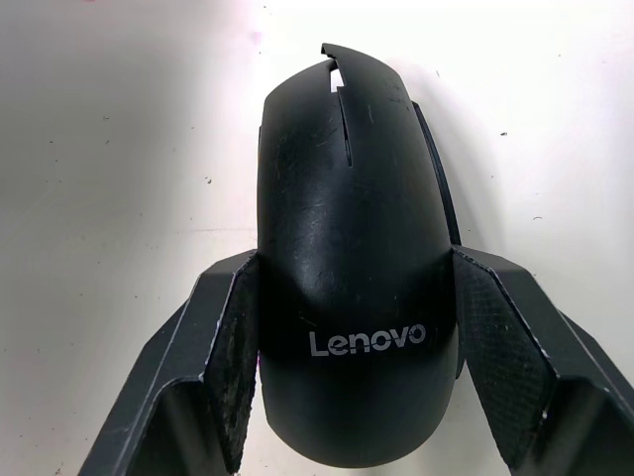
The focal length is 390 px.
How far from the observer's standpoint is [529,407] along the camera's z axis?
0.06m

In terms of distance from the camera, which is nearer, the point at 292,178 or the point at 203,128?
the point at 292,178

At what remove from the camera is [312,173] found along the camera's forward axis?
95mm

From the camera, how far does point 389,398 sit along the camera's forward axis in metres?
0.08

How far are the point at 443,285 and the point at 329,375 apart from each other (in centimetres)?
3.3

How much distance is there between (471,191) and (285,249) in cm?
8.9

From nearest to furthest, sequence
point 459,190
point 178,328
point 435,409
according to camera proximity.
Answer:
point 178,328, point 435,409, point 459,190

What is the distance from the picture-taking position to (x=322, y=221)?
0.291ft

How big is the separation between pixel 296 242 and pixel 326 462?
0.166 feet

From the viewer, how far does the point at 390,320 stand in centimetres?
8.1

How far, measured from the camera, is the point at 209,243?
0.15 meters

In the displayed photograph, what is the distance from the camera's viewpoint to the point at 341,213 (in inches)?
3.48

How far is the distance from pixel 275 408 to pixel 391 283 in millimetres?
39

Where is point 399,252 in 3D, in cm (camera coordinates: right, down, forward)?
(1.8, 0.4, 8.6)

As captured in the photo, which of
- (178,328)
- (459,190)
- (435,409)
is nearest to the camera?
(178,328)

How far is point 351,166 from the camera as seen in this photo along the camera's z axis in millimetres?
93

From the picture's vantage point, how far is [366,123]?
0.325 feet

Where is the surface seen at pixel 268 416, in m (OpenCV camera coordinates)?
(-0.011, 0.043, 0.092)

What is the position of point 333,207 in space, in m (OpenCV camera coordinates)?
(0.004, -0.006, 0.089)

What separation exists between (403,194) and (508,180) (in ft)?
0.25

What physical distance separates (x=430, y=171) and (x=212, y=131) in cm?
9.7

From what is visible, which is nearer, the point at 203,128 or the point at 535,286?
the point at 535,286

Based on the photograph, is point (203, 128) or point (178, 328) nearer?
point (178, 328)
